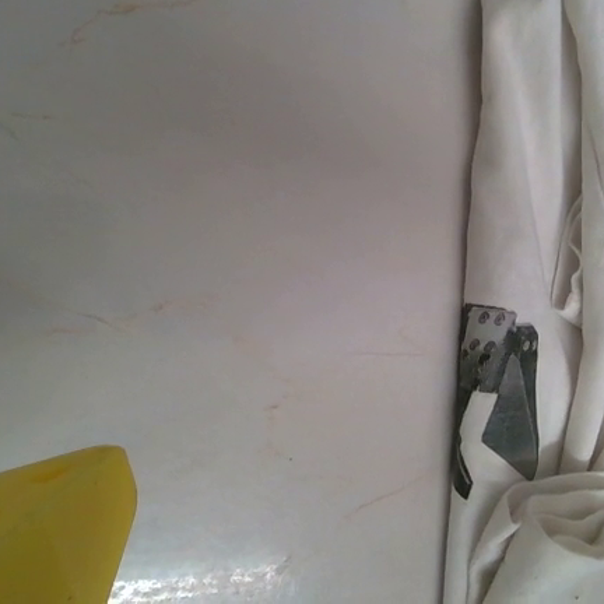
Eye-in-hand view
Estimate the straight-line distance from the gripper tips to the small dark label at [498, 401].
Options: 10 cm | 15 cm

10 cm

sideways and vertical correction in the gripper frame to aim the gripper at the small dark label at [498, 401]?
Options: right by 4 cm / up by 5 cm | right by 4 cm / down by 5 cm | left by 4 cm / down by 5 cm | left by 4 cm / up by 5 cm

right by 4 cm / down by 5 cm

